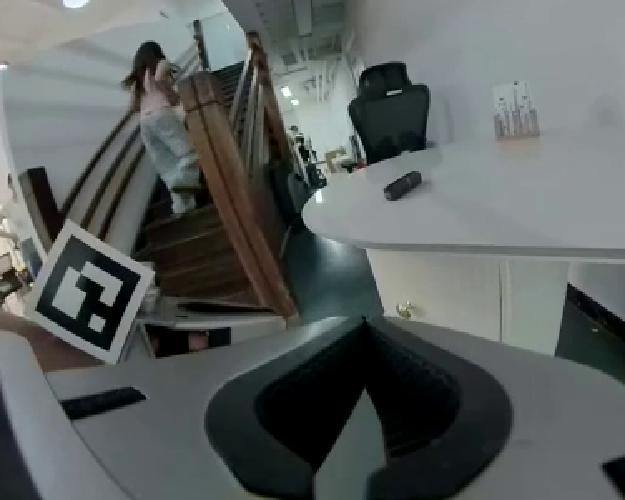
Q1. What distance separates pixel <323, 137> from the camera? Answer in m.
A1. 4.283

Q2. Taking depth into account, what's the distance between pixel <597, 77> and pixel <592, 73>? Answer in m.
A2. 0.019

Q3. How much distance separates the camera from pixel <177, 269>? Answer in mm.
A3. 1737

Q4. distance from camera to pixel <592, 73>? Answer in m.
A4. 0.284

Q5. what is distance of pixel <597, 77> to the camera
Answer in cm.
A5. 27.4

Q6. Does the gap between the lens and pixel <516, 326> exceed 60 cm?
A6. no

